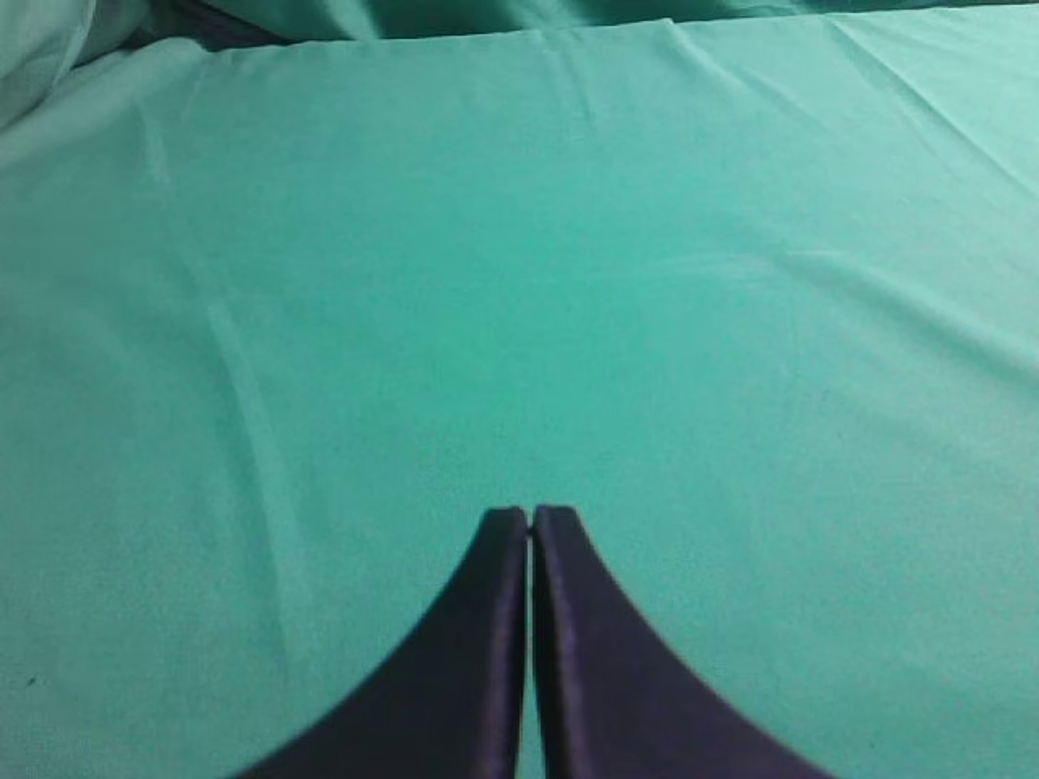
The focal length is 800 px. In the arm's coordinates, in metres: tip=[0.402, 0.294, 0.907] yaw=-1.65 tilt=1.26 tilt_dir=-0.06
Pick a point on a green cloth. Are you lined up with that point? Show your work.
Green cloth: pixel (690, 283)
Spot straight below the gripper: below the picture
Gap right in the picture ≈ 0.071 m
Gap up in the picture ≈ 0.242 m
Picture right, in the arm's axes = (cos(yaw), sin(yaw)) = (cos(-1.65), sin(-1.65)) = (-0.079, -0.997)
Picture up, in the arm's axes = (-sin(yaw), cos(yaw)) = (0.997, -0.079)
Move = gap right · picture right + gap up · picture up = 0.071 · (-0.079, -0.997) + 0.242 · (0.997, -0.079) = (0.236, -0.090) m
Goal = tip + move = (0.402, 0.294) + (0.236, -0.090) = (0.638, 0.204) m
Distance to move = √(0.236² + (-0.090)²) = 0.253 m
Lined up (within 0.02 m)? 0.253 ≥ 0.02, so no
